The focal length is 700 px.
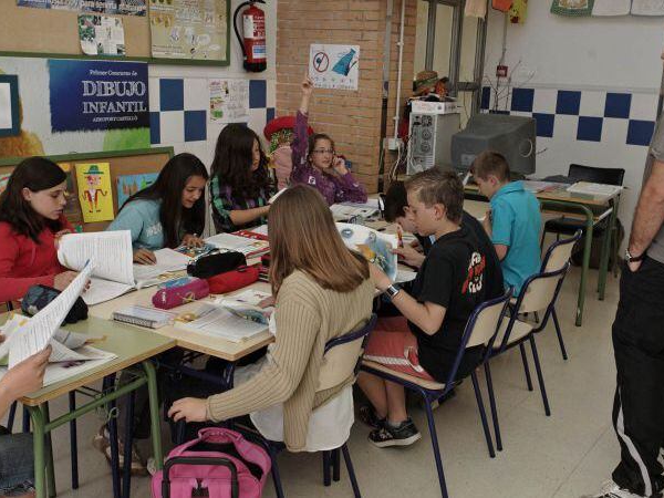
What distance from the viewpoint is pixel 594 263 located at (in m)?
5.53

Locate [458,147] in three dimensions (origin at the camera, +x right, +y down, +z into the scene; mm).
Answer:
(845, -675, 4634)

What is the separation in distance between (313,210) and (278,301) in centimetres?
28

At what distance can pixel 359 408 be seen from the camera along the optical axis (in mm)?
3056

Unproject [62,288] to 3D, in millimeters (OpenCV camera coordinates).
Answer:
(-908, 132, 2347)

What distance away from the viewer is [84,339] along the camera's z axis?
195 cm

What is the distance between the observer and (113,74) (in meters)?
3.84

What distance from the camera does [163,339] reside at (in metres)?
2.04

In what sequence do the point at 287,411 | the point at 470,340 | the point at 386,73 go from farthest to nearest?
the point at 386,73 > the point at 470,340 > the point at 287,411

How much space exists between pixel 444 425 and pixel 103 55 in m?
2.62

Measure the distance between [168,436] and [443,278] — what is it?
1.29m

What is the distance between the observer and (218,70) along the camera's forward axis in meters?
4.54

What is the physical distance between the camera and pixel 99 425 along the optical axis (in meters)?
2.84

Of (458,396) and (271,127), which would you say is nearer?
(458,396)

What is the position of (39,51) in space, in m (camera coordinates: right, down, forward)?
(-1.46, -0.99, 3.49)

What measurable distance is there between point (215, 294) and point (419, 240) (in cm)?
125

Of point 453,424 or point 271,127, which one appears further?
point 271,127

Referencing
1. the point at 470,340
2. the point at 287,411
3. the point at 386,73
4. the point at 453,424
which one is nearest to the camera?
the point at 287,411

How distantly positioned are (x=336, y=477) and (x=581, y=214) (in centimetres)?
275

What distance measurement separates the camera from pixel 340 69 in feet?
16.1

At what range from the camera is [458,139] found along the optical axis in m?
4.62

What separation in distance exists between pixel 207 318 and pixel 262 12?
9.91 feet

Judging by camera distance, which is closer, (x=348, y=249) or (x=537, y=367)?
(x=348, y=249)
